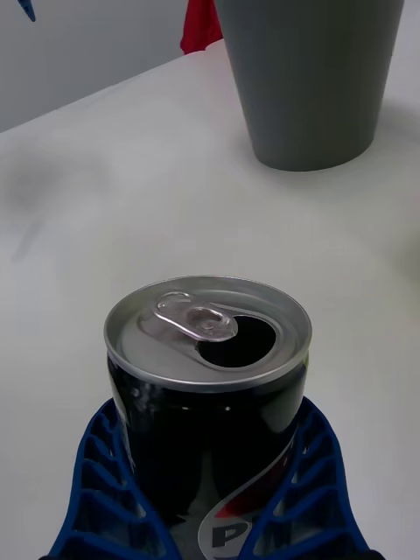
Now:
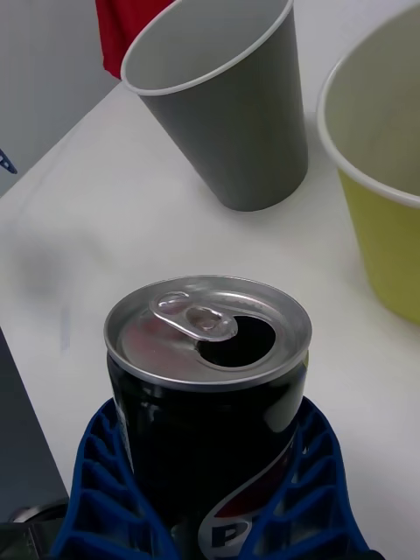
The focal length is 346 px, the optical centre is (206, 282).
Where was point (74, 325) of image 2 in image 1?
[39, 240]
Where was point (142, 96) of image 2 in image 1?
out of view
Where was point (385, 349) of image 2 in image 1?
out of view
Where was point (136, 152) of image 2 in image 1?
[181, 106]
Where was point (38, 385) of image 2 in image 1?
out of view
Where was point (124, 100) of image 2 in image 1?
[188, 67]
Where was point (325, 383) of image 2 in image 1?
[332, 376]
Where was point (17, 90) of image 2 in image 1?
[85, 23]
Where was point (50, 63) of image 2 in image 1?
[128, 11]
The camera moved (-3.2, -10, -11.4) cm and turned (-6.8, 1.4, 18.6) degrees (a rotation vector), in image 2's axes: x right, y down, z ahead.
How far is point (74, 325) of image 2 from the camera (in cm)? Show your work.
Same point in image 1: (39, 240)
Lens distortion: small
Without the rotation = (39, 240) rotated by (6.8, -1.4, -18.6) degrees = (15, 256)
Shift in y = 256 - 325 = -69 px
Pixels from centre = 256 - 282 = -26 px
Depth = (focal length * move down - pixels from centre * move ahead) / shift = (346 * (-10) - (-26) * (-11.4)) / (-69) = (-3460 - 296.4) / (-69) = -3756.4 / (-69) = 54.4 cm
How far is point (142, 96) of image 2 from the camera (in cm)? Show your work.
Same point in image 1: out of view, so can't triangulate
Depth by eye ≈ 36.6 cm
